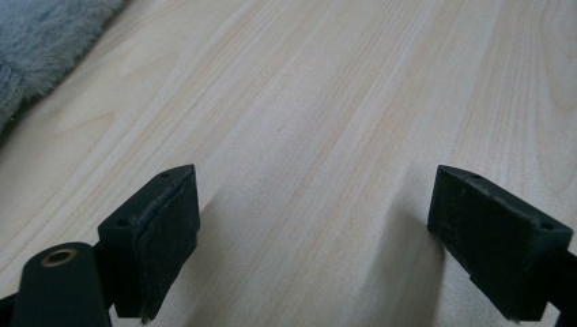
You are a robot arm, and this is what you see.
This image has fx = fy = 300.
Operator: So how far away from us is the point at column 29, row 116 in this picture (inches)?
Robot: 5.0in
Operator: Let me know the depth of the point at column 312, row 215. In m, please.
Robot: 0.108m
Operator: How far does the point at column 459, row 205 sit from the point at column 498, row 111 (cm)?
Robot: 7.7cm
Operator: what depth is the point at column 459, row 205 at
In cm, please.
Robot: 7.9cm
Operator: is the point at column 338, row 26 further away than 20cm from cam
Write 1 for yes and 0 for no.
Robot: 0
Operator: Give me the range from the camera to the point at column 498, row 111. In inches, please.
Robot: 5.1in
